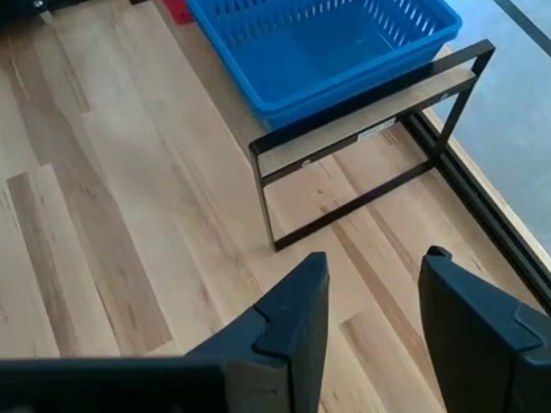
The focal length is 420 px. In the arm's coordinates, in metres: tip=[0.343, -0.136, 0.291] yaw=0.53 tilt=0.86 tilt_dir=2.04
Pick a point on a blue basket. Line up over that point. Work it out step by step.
Blue basket: at (321, 26)
Spot straight below the gripper: (328, 381)
Error right in the image: about -0.018 m
Error up in the image: about 0.258 m
Image right, in the arm's axes = (cos(yaw), sin(yaw)) = (cos(0.53), sin(0.53)) = (0.863, 0.506)
Image up, in the arm's axes = (-sin(yaw), cos(yaw)) = (-0.506, 0.863)
Move = error right * image right + error up * image up = -0.018 * (0.863, 0.506) + 0.258 * (-0.506, 0.863) = (-0.146, 0.214) m
Goal = tip + move = (0.343, -0.136) + (-0.146, 0.214) = (0.197, 0.078) m
Length of the move = sqrt((-0.146)^2 + 0.214^2) = 0.259 m
Lined up before moving (within 0.02 m)? 0.259 >= 0.02, so no
